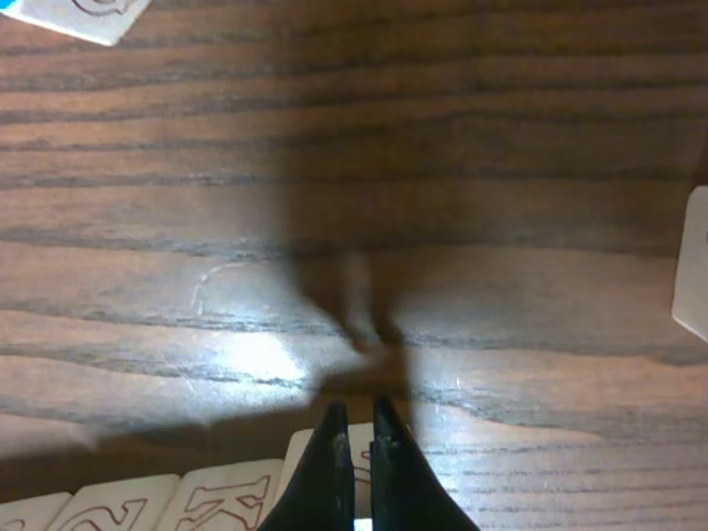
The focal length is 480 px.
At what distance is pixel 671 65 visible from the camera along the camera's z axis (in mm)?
94

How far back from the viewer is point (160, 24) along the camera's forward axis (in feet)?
0.313

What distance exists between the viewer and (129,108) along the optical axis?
0.329 ft

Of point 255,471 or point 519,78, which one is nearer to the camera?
point 519,78

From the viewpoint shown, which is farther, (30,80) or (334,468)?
(30,80)

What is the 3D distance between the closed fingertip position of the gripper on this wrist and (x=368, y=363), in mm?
23

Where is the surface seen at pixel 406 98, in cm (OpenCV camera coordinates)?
(1.1, -3.4, 9.8)

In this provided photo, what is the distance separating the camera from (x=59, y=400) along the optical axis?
12.1 cm

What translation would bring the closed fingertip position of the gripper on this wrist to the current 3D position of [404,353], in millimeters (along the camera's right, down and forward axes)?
(14, -14, 19)

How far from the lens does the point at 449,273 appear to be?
108 mm

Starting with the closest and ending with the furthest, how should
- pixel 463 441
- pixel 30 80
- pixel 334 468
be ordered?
pixel 334 468 < pixel 30 80 < pixel 463 441

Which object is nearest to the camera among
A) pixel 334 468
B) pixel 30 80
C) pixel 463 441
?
pixel 334 468

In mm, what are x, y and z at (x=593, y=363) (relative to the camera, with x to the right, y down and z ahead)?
(56, 23, 113)

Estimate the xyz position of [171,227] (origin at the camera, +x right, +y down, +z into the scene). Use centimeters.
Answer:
(-4.1, -0.9, 10.7)

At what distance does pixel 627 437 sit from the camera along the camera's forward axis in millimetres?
118

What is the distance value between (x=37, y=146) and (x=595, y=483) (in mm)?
155

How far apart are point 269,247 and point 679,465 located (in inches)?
4.51

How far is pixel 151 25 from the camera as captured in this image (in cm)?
9.6

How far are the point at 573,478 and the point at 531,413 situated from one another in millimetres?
22

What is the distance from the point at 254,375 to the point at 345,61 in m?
0.075

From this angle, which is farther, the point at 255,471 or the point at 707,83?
the point at 255,471

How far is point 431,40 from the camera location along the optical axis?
9.5 centimetres

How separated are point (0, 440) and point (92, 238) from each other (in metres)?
0.065

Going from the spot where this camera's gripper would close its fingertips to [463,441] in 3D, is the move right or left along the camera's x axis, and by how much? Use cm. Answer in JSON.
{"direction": "right", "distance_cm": 2.9}

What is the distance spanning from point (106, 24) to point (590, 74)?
0.095 meters

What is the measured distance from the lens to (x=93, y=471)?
127 millimetres

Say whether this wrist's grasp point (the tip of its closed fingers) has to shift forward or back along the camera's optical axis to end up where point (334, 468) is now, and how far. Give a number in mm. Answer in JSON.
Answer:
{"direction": "back", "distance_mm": 17}
